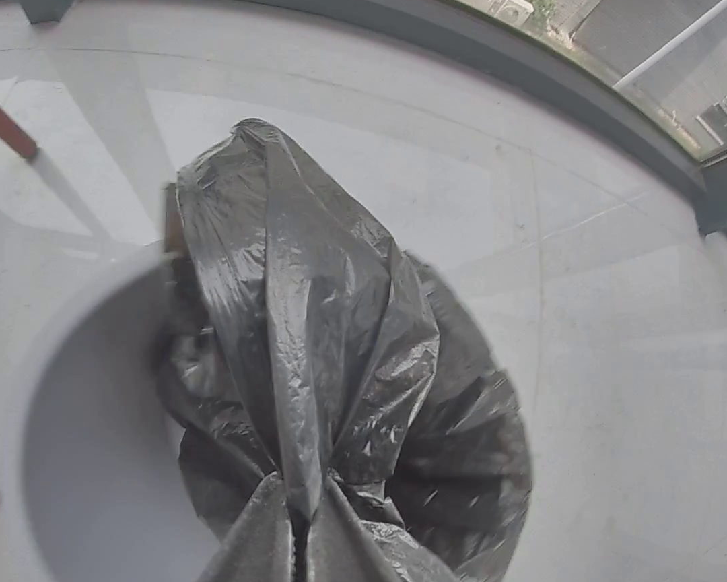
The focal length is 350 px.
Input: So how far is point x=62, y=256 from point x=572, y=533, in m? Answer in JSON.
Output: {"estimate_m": 0.804}
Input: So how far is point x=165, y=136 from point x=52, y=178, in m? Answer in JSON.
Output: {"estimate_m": 0.149}
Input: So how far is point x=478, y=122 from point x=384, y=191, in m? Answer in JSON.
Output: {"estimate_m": 0.226}
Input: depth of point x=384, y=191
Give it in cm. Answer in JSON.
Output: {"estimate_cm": 43.6}
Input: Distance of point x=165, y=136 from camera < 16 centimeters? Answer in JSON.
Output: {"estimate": false}
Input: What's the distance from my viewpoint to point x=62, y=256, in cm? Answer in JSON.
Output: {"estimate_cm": 28.9}
